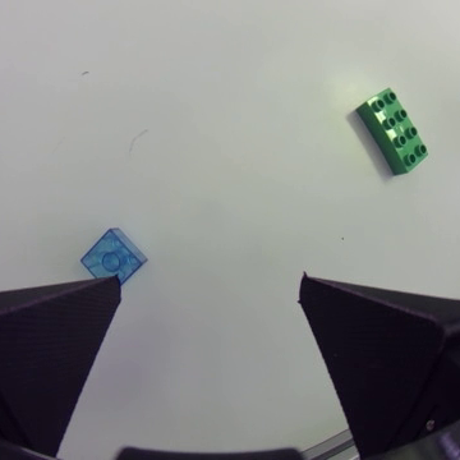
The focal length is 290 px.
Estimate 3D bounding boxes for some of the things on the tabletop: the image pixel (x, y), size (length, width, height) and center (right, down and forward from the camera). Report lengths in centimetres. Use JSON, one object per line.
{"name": "green toy brick", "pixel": [400, 143], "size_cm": [6.2, 4.0, 2.2], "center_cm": [12.9, -7.3, 19.5]}

